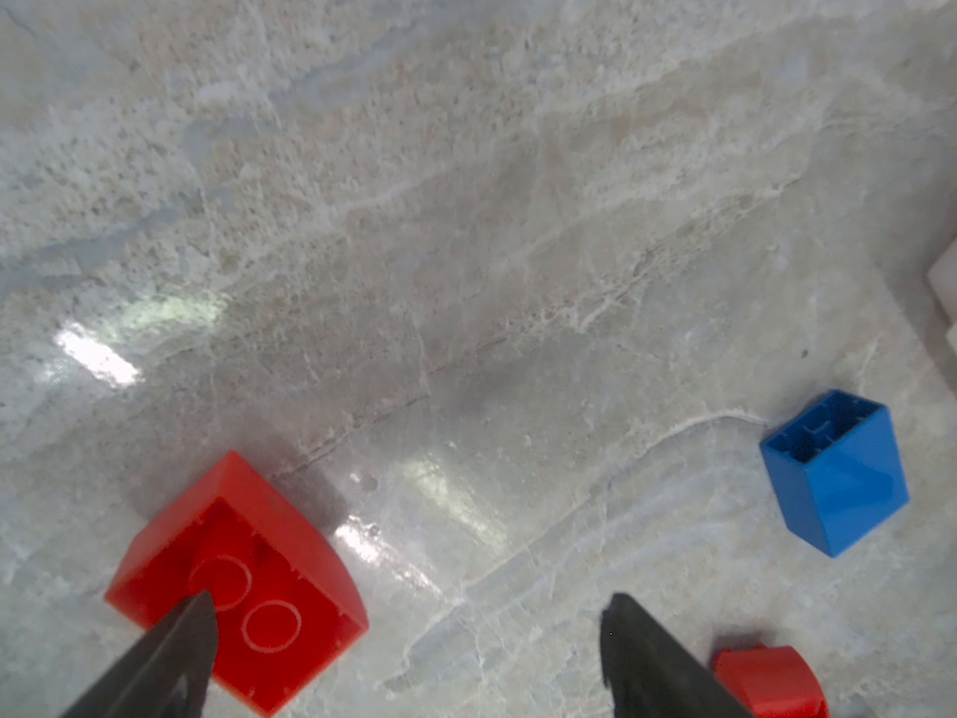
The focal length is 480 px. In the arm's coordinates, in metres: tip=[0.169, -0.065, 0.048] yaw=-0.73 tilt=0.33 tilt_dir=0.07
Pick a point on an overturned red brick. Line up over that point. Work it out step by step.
Overturned red brick: at (244, 580)
Going straight down, the gripper lands at: (377, 505)
Error right in the picture ≈ -0.032 m
Error up in the picture ≈ 0.002 m
Picture right, in the arm's axes = (cos(yaw), sin(yaw)) = (cos(-0.73), sin(-0.73)) = (0.745, -0.667)
Picture up, in the arm's axes = (-sin(yaw), cos(yaw)) = (0.667, 0.745)
Move = error right · picture right + error up · picture up = -0.032 · (0.745, -0.667) + 0.002 · (0.667, 0.745) = (-0.023, 0.023) m
New position = tip + move = (0.169, -0.065) + (-0.023, 0.023) = (0.146, -0.042) m
Length of the move = √((-0.023)² + 0.023²) = 0.033 m
Lined up to begin with (within 0.02 m)? 0.033 ≥ 0.02, so no
